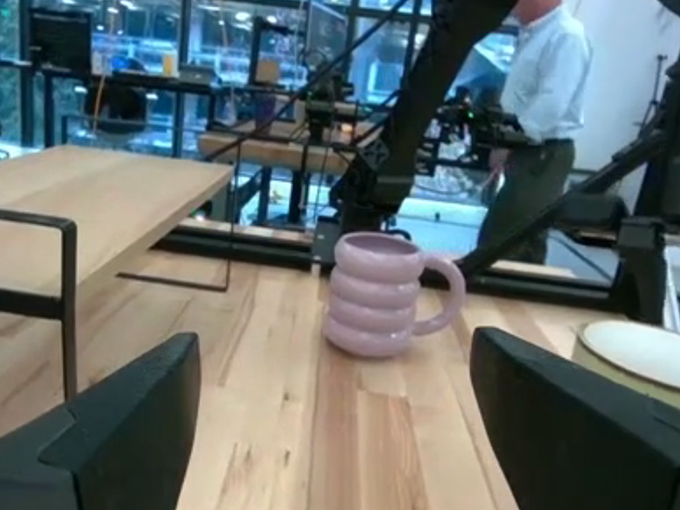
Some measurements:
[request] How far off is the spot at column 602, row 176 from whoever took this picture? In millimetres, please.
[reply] approx. 773mm
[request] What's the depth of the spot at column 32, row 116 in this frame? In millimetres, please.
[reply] approx. 3699mm
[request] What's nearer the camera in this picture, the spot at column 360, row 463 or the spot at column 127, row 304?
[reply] the spot at column 360, row 463
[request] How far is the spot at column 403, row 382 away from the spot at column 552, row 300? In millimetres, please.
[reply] approx. 366mm
